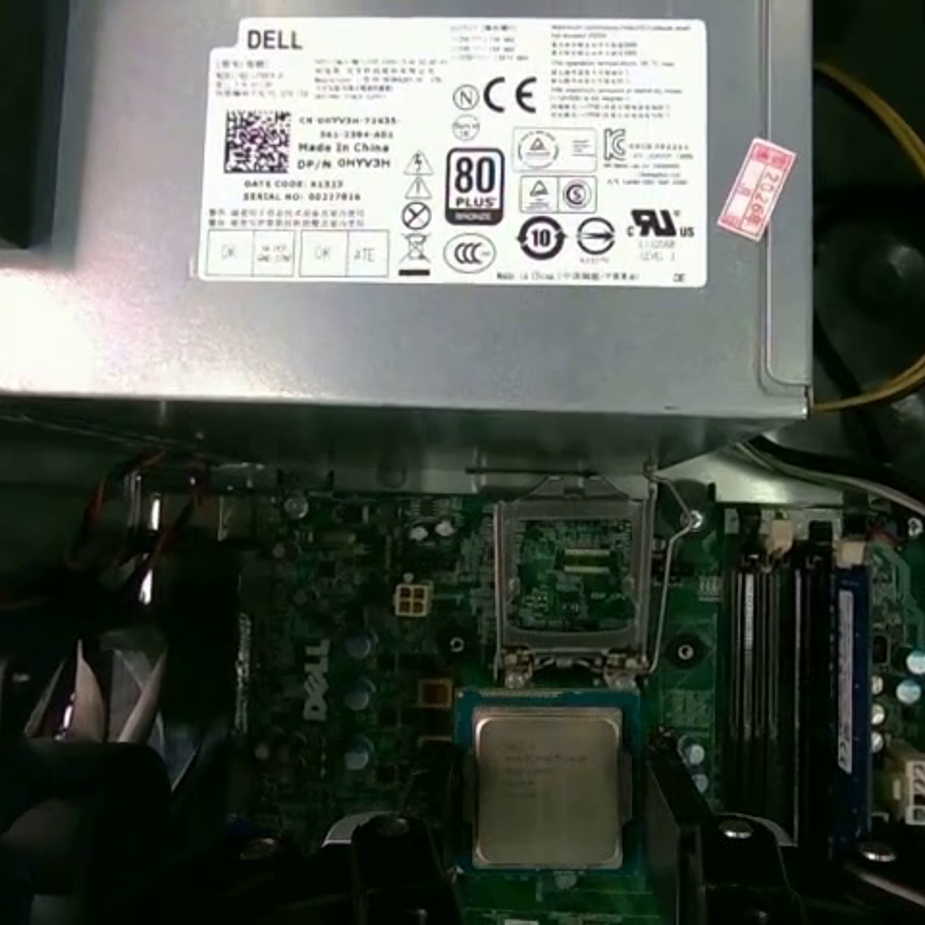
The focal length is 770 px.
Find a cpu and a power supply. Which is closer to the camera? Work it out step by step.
Cpu: at (548, 781), depth ≈ 15.1 cm
Power supply: at (392, 232), depth ≈ 11.6 cm
Depths: 11.6 < 15.1
Closer to the camera: power supply
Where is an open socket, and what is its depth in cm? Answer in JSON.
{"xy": [567, 581], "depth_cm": 25.3}
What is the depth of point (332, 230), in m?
0.12
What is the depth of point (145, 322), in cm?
11.6
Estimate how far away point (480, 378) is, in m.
0.12
